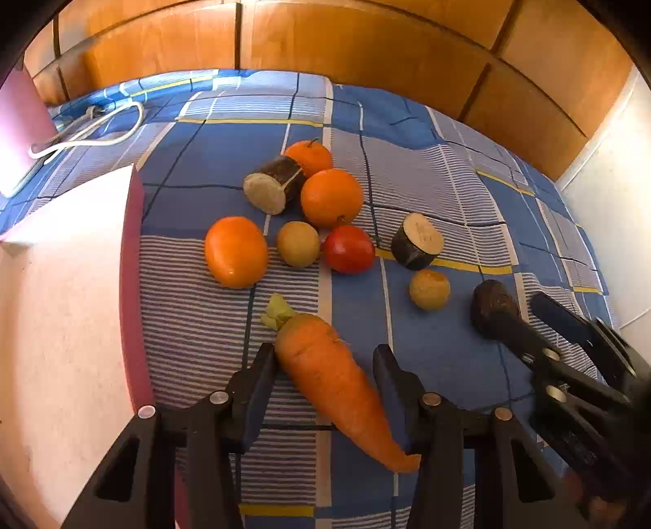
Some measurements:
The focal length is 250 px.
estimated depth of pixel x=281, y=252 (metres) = 0.14
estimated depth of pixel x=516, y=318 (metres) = 0.11
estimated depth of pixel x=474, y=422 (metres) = 0.06
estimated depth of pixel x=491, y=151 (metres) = 0.31
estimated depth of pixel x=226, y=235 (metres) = 0.12
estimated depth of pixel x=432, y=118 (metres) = 0.30
